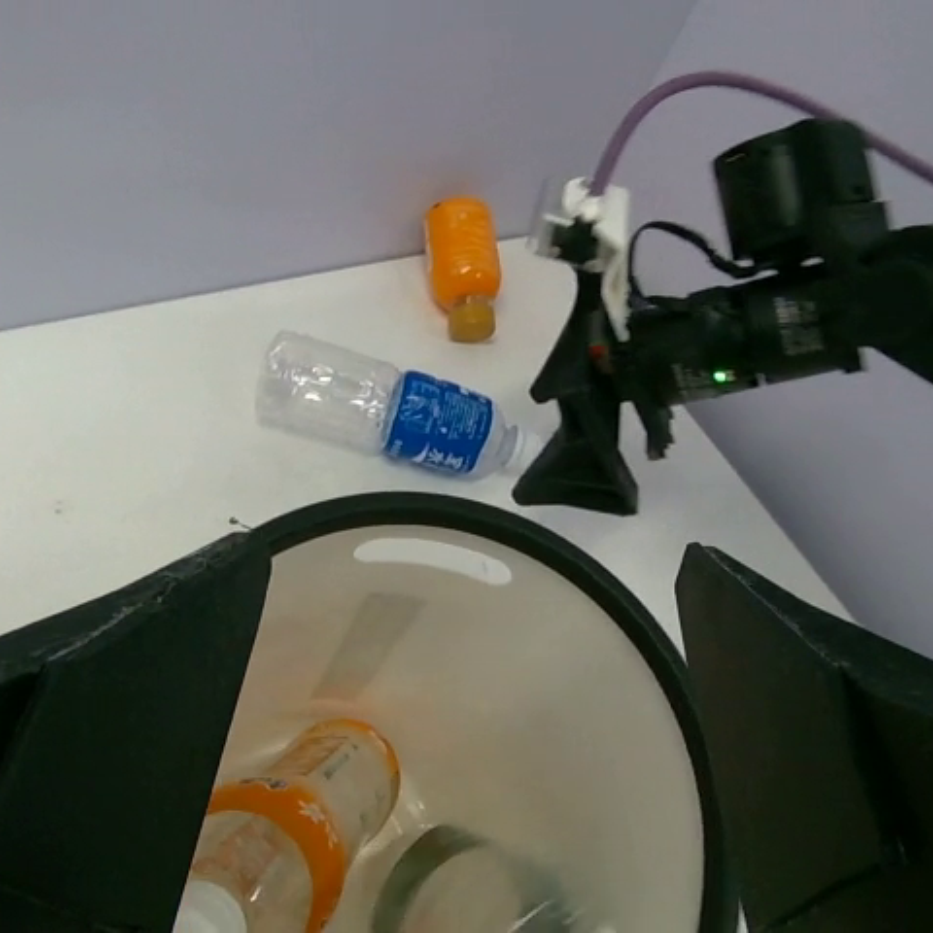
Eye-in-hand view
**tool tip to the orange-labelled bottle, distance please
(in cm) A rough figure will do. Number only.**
17

